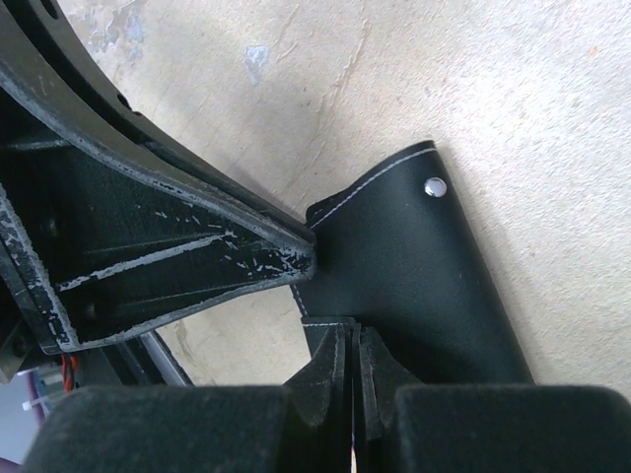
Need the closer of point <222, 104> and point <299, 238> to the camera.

Point <299, 238>

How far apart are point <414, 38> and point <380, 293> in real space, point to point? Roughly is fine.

Approximately 92 mm

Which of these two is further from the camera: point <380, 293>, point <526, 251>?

Point <380, 293>

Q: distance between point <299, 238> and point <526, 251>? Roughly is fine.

Approximately 76 mm

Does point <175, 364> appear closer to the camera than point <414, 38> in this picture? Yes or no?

No

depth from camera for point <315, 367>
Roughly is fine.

Approximately 101 mm

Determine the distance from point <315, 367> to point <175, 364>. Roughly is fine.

Approximately 203 mm

